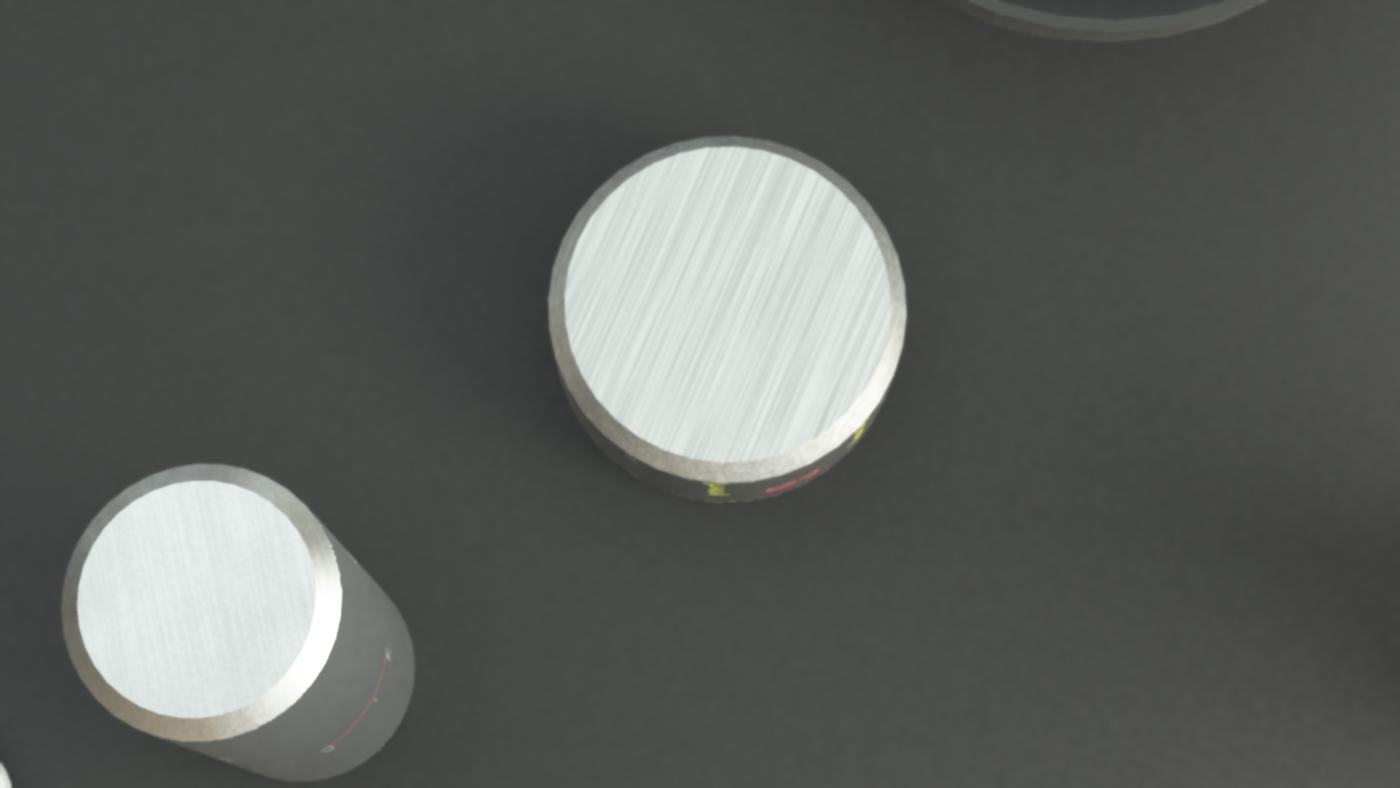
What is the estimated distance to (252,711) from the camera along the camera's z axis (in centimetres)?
45.1

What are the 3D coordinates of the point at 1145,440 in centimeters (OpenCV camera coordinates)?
(11.0, 1.2, 59.9)

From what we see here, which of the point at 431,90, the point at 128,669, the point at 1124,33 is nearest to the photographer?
the point at 128,669

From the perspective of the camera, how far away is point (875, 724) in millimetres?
583

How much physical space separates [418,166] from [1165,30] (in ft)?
0.619

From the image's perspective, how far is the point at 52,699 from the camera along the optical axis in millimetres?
584

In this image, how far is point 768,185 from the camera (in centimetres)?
57.6

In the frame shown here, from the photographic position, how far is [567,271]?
571 mm

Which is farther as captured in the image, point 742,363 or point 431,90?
point 431,90

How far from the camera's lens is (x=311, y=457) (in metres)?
0.597

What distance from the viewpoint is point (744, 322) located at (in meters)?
0.569

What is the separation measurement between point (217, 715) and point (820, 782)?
7.07 inches

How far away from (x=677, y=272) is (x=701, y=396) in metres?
0.031

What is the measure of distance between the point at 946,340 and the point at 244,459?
17.7cm

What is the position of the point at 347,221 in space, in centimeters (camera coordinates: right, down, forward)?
(-8.9, -4.4, 61.0)

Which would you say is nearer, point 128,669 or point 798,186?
point 128,669

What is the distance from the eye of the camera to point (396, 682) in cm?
55.1

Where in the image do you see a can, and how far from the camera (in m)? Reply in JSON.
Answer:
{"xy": [726, 318], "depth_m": 0.569}
